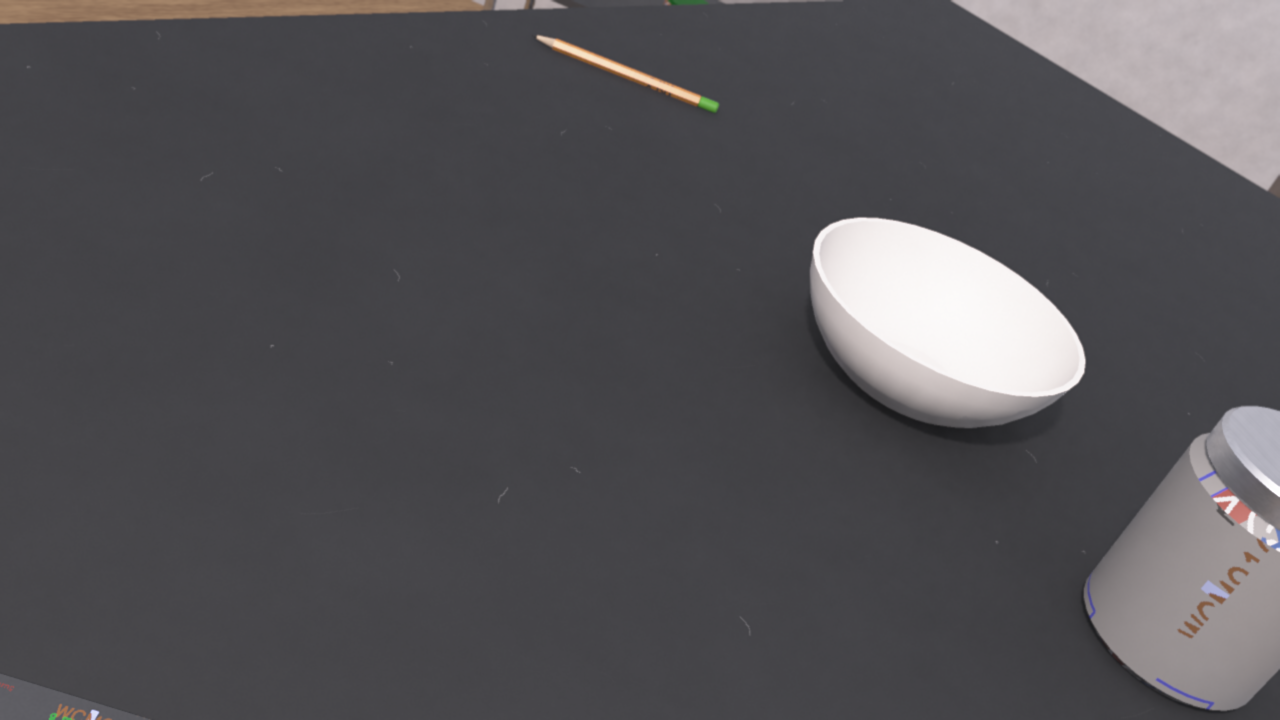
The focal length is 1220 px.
<question>Distance of the bowl located at column 938, row 325 from the lens in cm? Round it. Number only.</question>
<answer>70</answer>
<question>Which one's nearer, the spot at column 1232, row 614 or the pencil located at column 629, row 73?</question>
<answer>spot at column 1232, row 614</answer>
<question>Which is nearer to us in this shot, the spot at column 500, row 230 or the spot at column 513, row 609?</question>
<answer>spot at column 513, row 609</answer>
<question>Which of the spot at column 222, row 706 and the spot at column 1053, row 408 is the camera farther from?</question>
<answer>spot at column 1053, row 408</answer>
<question>For this image, determine the depth of the spot at column 1263, row 459. Measure in cm. Round it. Number only.</question>
<answer>49</answer>
